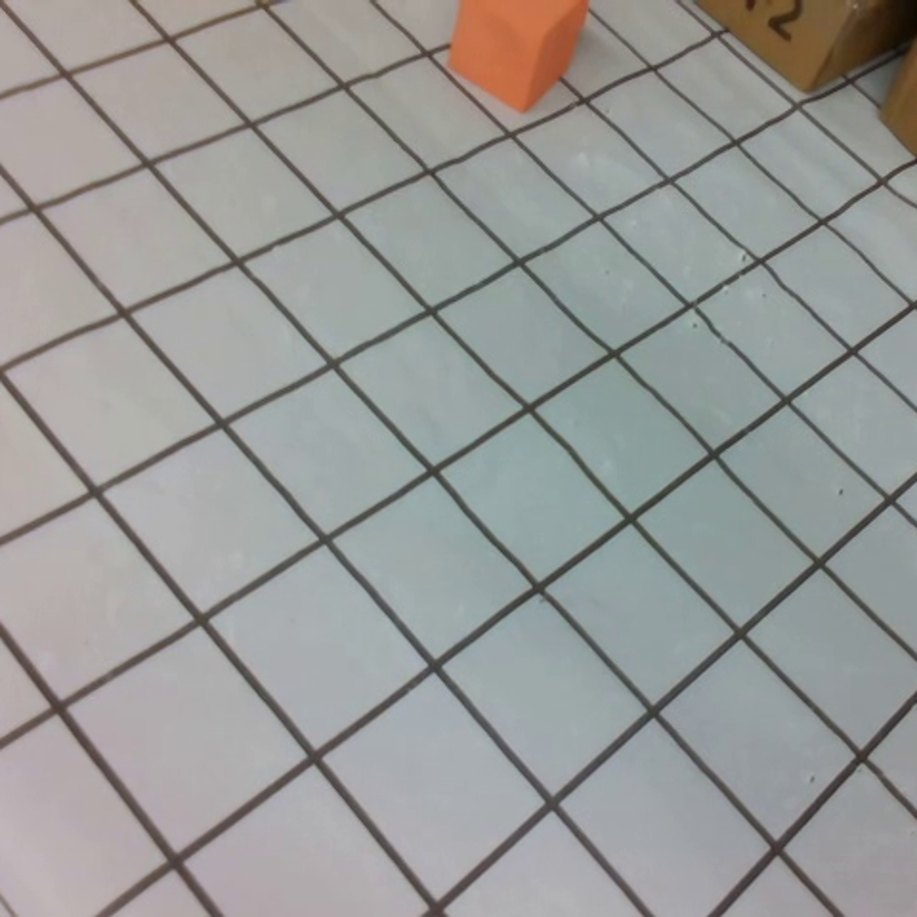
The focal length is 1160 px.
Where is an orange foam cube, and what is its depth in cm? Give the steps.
Pixel: (520, 42)
Endpoints: (449, 56), (572, 56)
Size in pixels = 572 - 449 = 123 px
Real size ~ 4.6 cm
Depth = focal length * real size / size in pixels = 1160 * 4.6 / 123 = 43.4 cm
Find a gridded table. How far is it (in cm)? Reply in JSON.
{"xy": [539, 480], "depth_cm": 35.1}
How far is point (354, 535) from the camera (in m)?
0.33
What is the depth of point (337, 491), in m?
0.33
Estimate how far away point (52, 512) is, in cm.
30.9
